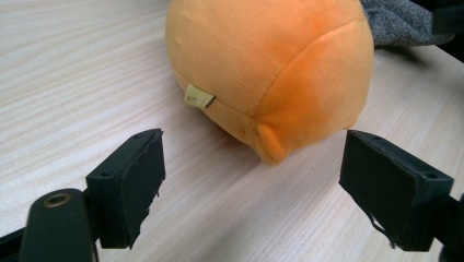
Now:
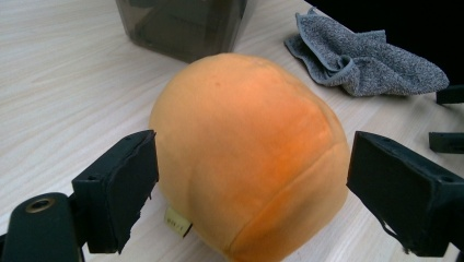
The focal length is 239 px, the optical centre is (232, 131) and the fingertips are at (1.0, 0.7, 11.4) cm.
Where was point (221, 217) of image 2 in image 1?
[251, 70]
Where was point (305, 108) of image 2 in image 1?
out of view
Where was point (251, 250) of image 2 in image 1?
[281, 108]
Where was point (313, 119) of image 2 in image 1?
out of view
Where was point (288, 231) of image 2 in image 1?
[319, 90]
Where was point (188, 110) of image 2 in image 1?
out of view
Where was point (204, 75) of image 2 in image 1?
out of view
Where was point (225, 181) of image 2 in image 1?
[258, 30]
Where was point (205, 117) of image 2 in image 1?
out of view
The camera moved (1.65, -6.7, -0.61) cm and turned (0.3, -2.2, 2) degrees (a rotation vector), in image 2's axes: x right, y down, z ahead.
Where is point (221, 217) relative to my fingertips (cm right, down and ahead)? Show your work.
Same point in image 1: (251, 70)
Lens distortion: small
Without the rotation = (251, 70) rotated by (-0.3, 2.2, -2) degrees = (258, 70)
Shift in y = 70 − 217 = -147 px
Pixels from centre = 70 − 131 = -61 px
Depth = (focal length × move down − pixels from centre × move ahead) / shift = (239 × (-6.7) − (-61) × (-0.61)) / (-147) = (-1601.3 − 37.21) / (-147) = -1638.51 / (-147) = 11.1 cm
Right of the camera = (x − centre x) × depth / focal length = (221 − 232) × 11.1 / 239 = -0.5 cm
Down from the camera = (y − centre y) × depth / focal length = (217 − 131) × 11.1 / 239 = 4.0 cm
Offset = (right, down, depth) − fingertips = (-0.5, 4.0, 11.1) − (1.0, 0.7, 11.4) = (-1.5, 3.3, -0.3) cm
Between the fingers? no
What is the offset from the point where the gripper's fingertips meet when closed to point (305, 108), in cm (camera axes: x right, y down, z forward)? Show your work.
Same point in image 1: out of view, so can't triangulate
Estimated depth ≈ 12.3 cm
Right of the camera = (x − centre x) × depth / focal length = (305 − 232) × 12.3 / 239 = 3.8 cm
Down from the camera = (y − centre y) × depth / focal length = (108 − 131) × 12.3 / 239 = -1.2 cm
Offset = (right, down, depth) − fingertips = (3.8, -1.2, 12.3) − (1.0, 0.7, 11.4) = (2.8, -1.9, 0.9) cm
Between the fingers? maybe
